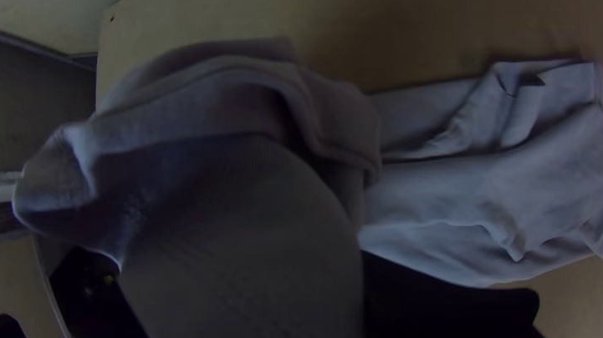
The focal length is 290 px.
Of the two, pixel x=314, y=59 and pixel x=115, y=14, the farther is pixel x=115, y=14.
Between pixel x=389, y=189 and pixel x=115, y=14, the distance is 40.5 cm.
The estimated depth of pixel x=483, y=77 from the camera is 21.9 cm.
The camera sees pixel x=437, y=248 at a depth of 23.1 cm.
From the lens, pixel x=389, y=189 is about 23.0 cm away.
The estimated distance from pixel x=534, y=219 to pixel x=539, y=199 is 2.0 cm.
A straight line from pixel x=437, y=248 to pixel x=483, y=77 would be 16.5 cm long.
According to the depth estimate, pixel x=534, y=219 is 21.1 cm from the camera.
